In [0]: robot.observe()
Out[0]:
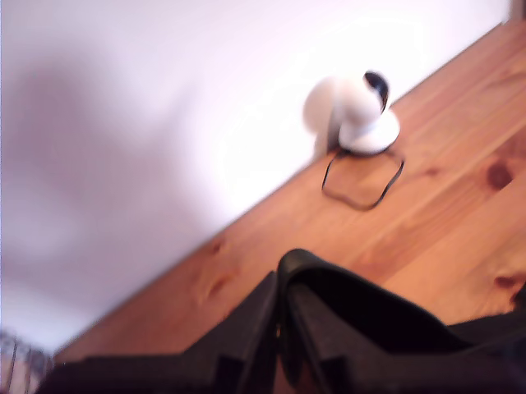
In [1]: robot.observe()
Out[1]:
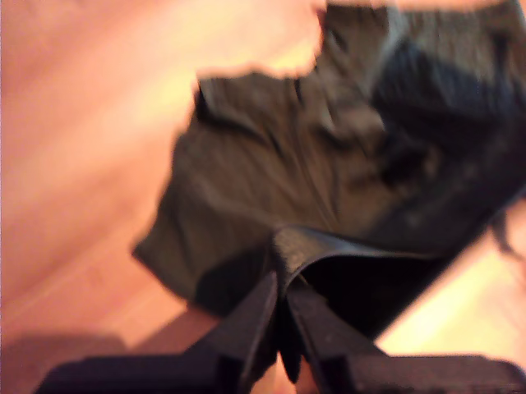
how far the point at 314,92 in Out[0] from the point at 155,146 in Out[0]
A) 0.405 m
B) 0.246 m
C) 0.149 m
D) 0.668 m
B
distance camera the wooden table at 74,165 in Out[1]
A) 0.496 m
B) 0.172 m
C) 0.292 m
C
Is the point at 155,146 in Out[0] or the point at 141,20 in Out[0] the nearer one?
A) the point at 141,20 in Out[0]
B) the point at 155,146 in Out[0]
A
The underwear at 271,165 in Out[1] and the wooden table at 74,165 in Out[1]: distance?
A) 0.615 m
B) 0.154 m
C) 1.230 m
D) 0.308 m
B
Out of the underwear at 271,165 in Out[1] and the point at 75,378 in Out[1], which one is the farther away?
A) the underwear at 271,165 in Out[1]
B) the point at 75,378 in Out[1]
A
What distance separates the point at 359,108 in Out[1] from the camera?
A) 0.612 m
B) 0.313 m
B
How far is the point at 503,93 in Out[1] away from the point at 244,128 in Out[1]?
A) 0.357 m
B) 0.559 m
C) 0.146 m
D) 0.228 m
D
